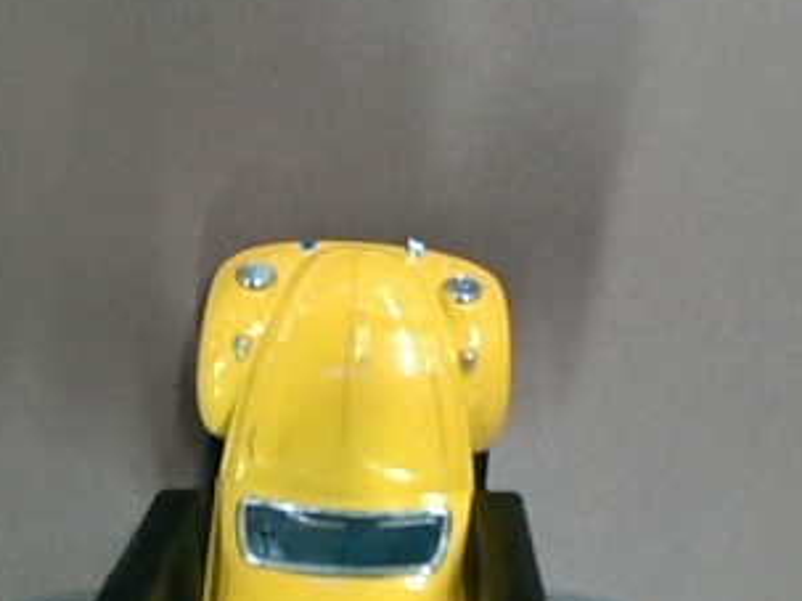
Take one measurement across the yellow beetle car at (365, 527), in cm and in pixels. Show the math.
Actual size ~ 3.4 cm
Edge pixels: (213, 522), (467, 531)
Apparent size = sqrt((467 - 213)**2 + (531 - 522)**2) = 254 px
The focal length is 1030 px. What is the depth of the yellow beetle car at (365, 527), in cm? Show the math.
Depth = focal length * actual size / apparent size = 1030 * 3.4 / 254 = 13.8 cm
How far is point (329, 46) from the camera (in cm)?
16.5
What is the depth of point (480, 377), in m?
0.148
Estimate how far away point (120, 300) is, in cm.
16.6
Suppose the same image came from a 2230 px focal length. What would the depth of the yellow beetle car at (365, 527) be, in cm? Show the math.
Depth = focal length * actual size / apparent size = 2230 * 3.4 / 254 = 29.9 cm
